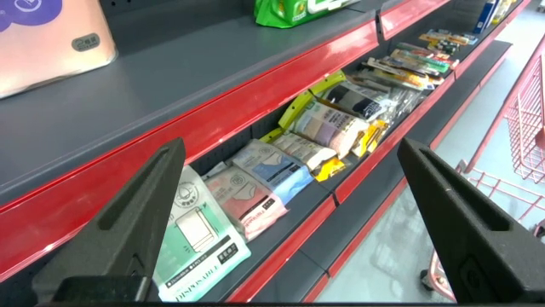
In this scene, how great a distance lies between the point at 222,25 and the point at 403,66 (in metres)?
0.992

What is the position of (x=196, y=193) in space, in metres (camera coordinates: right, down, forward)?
(-0.152, 0.068, 0.563)

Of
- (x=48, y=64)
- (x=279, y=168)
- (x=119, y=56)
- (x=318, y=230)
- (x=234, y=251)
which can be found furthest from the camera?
(x=318, y=230)

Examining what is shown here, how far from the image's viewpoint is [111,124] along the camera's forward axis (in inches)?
8.68

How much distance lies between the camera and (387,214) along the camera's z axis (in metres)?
1.221

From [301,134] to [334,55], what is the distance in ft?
1.556

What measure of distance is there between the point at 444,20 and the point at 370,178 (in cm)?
101.0

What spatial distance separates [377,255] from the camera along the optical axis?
110.3cm

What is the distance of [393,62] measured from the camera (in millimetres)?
1160

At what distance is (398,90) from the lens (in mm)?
925

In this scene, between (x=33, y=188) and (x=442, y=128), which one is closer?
(x=33, y=188)

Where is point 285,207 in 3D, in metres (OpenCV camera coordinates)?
(0.035, 0.115, 0.667)

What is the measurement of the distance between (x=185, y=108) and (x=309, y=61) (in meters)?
0.166

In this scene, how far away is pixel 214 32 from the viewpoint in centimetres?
37.1

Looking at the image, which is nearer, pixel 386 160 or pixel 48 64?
pixel 48 64

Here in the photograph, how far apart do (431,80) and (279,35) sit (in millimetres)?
961

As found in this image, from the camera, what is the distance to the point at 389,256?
1.102m

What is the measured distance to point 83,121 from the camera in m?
0.226

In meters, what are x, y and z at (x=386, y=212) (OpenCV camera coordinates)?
(0.509, 0.233, 1.221)

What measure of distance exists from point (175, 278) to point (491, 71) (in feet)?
7.622

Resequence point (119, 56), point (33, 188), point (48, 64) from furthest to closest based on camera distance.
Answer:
point (119, 56)
point (48, 64)
point (33, 188)

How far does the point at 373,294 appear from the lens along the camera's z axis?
3.308ft

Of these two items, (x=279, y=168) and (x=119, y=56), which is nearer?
(x=119, y=56)
